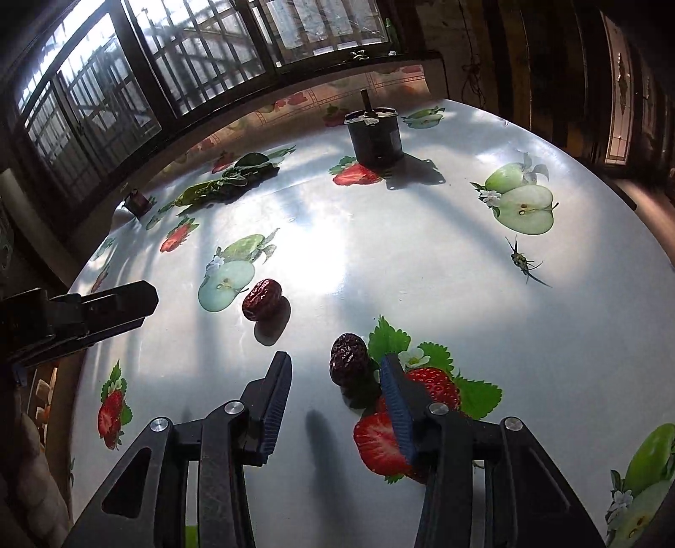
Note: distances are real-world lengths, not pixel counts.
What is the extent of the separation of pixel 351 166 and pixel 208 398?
278mm

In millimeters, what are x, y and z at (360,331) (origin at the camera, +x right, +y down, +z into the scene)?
(16, 23, 146)

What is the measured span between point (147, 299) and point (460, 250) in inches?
7.53

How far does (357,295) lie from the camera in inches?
6.37

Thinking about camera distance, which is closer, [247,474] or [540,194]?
[247,474]

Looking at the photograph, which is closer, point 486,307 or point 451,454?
point 451,454

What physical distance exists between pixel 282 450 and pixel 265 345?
0.222 ft

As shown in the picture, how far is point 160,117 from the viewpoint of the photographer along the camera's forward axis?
924 mm

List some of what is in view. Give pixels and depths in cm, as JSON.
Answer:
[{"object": "insect", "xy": [521, 261], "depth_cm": 13.6}, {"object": "darker date", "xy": [348, 358], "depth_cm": 12.0}, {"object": "black cylindrical motor", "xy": [373, 135], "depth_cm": 23.7}]

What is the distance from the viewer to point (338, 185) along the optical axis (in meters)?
0.259

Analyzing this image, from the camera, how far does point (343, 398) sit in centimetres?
12.4

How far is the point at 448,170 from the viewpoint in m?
0.225

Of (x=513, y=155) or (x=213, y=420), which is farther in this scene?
(x=513, y=155)

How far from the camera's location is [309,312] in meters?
0.165

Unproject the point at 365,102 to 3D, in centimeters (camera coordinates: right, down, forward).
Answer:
(3.7, -21.3, 23.3)

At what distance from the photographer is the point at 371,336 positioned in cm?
14.1

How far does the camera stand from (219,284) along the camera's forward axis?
0.698ft

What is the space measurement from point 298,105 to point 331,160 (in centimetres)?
26.0
